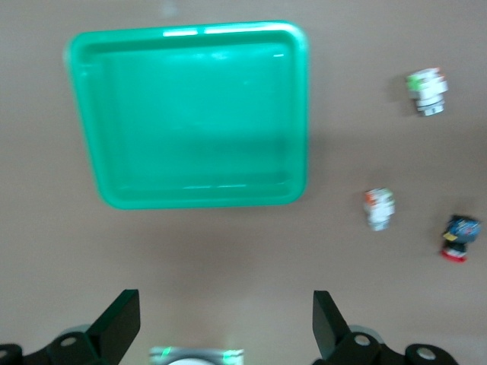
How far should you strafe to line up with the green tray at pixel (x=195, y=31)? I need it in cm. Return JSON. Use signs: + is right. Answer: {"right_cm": -5.9}
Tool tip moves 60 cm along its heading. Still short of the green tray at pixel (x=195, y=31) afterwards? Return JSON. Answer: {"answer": false}
